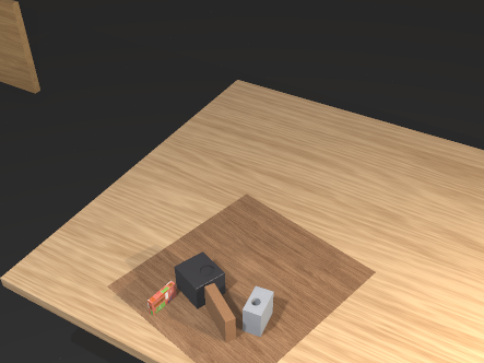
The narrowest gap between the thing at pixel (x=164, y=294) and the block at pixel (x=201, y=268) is 1.4 cm.
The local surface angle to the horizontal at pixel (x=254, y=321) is 90°.
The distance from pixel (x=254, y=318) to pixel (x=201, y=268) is 16.1 cm.
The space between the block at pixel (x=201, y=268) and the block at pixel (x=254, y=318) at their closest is 7.1 cm.
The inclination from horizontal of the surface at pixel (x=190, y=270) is 0°.
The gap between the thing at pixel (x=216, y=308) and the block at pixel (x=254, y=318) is 2.0 cm.
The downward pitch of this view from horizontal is 38°.
